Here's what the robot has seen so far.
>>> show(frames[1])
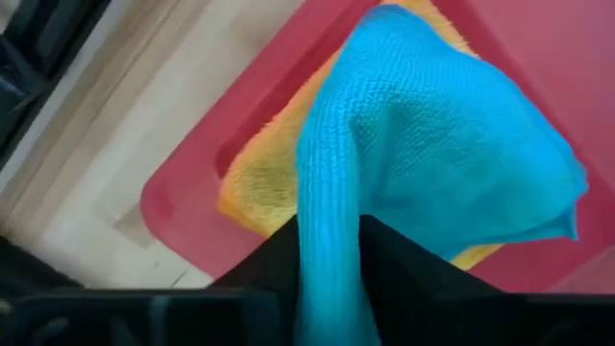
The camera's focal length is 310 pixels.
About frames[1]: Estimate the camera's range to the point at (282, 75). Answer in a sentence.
The point at (282, 75) sits 0.174 metres from the camera.
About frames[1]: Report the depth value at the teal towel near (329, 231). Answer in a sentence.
By my estimate, the teal towel near (329, 231) is 0.080 metres from the camera.
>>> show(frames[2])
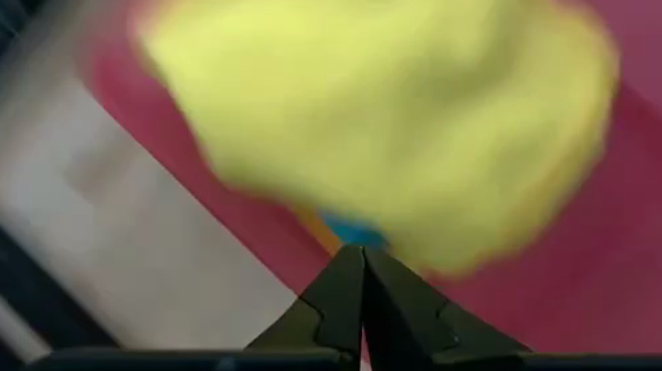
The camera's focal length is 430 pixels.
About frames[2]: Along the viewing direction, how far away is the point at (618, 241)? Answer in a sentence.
The camera sees the point at (618, 241) at a depth of 0.223 metres.
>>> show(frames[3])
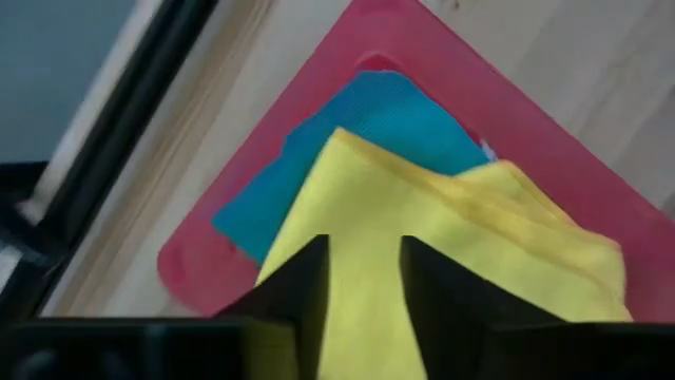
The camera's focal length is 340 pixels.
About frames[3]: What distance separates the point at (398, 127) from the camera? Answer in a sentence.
The point at (398, 127) lies at roughly 0.218 metres from the camera.
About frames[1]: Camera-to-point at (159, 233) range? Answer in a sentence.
The point at (159, 233) sits 0.201 metres from the camera.
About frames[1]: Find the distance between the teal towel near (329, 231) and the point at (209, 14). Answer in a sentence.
In the real scene, the teal towel near (329, 231) and the point at (209, 14) are separated by 0.142 metres, point to point.
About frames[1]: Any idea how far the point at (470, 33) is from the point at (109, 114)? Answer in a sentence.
In the real scene, the point at (470, 33) and the point at (109, 114) are separated by 0.209 metres, point to point.
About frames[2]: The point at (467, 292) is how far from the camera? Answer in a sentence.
The estimated depth of the point at (467, 292) from the camera is 0.234 metres.
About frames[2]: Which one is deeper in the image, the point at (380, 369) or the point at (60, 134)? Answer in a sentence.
Of the point at (60, 134) and the point at (380, 369), the more distant from the viewpoint is the point at (60, 134).
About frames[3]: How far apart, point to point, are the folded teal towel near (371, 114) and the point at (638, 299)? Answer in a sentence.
Between the folded teal towel near (371, 114) and the point at (638, 299), the distance is 0.230 metres.
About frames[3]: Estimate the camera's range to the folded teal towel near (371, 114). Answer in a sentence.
The distance between the camera and the folded teal towel near (371, 114) comes out to 0.220 metres.
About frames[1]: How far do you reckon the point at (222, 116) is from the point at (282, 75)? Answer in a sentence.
Going straight from the point at (222, 116) to the point at (282, 75) covers 0.042 metres.
